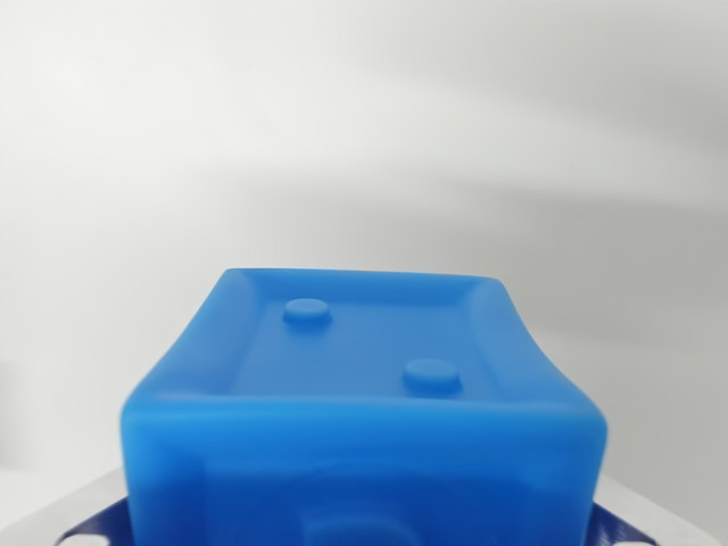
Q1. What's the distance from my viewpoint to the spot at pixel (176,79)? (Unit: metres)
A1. 0.220 m

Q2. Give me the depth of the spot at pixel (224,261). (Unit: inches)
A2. 9.4 in

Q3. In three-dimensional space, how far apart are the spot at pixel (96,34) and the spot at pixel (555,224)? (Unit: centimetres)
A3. 19.1 cm

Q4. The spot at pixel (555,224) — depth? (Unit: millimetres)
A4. 235 mm

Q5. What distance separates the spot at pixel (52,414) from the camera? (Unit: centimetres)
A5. 26.0 cm

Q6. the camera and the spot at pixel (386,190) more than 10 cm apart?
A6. yep

